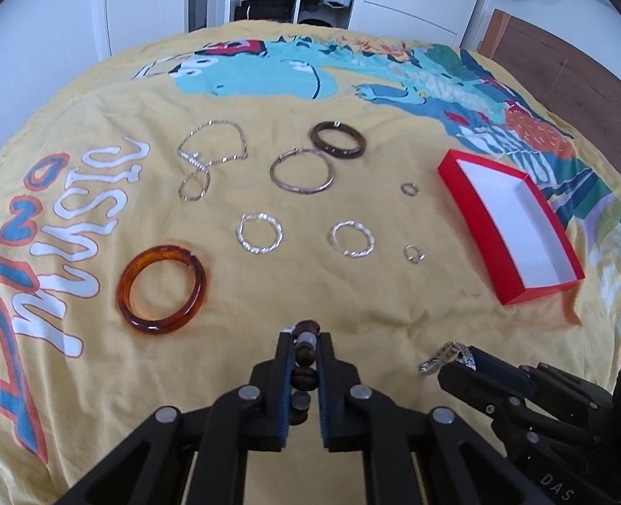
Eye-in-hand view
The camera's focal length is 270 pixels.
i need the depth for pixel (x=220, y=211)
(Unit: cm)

Approximately 23.8 cm.

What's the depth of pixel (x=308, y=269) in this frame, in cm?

Approximately 21.4 cm.

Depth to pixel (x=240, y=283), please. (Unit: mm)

Approximately 197 mm.

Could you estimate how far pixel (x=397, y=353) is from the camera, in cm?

Approximately 18.4 cm.

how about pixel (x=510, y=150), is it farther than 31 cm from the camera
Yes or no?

Yes.

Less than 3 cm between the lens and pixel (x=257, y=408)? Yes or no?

No.

